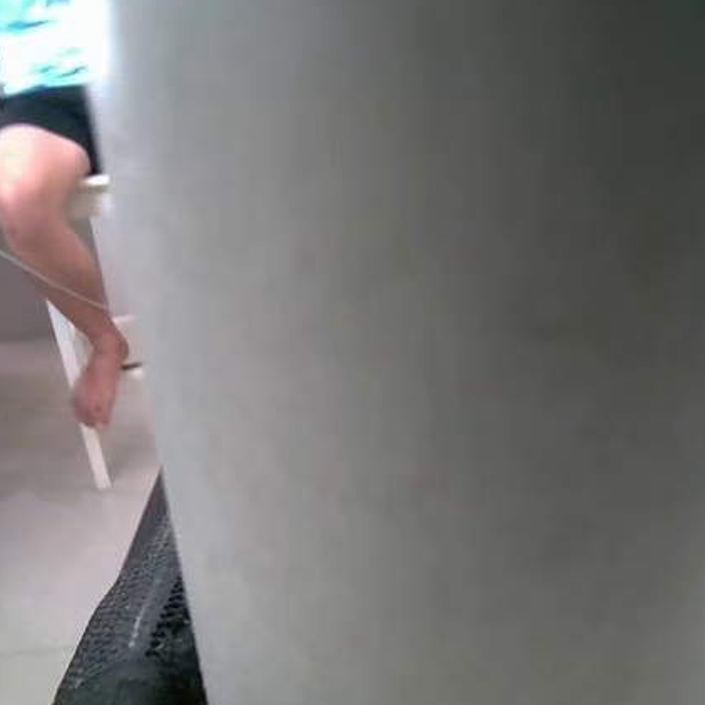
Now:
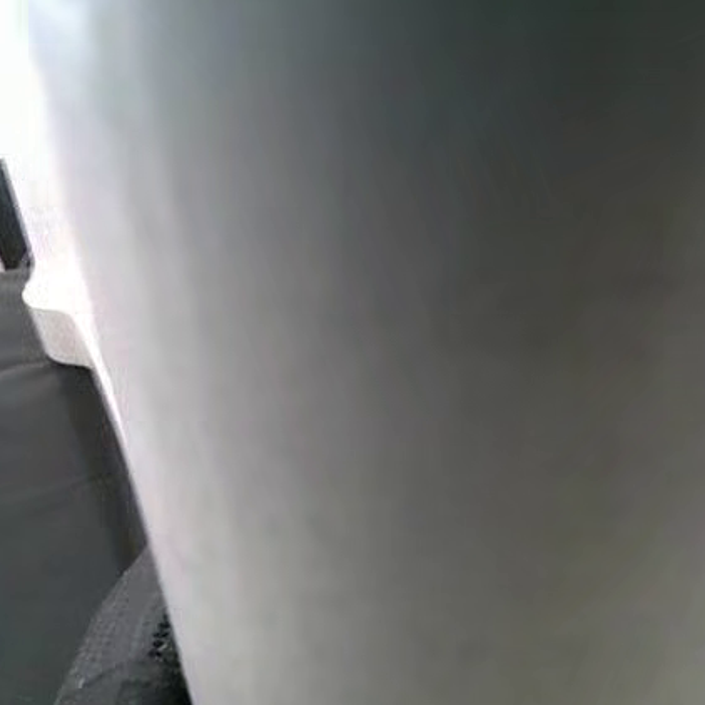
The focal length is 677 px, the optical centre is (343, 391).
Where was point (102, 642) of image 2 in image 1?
on the gripper
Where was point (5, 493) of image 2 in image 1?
hidden
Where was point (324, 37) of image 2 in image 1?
out of view
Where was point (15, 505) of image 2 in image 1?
hidden
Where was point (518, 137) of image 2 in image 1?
out of view
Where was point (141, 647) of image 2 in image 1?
on the gripper
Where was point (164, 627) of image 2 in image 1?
on the gripper
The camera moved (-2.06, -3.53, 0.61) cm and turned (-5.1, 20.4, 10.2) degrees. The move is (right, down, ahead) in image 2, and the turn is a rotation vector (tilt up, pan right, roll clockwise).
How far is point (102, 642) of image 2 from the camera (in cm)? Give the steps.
Match in image 1: it moves with the camera, so can't triangulate
Depth by eye ≈ 6.7 cm
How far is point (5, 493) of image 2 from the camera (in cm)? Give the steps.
Match in image 1: hidden, so can't triangulate
Depth by eye ≈ 29.6 cm
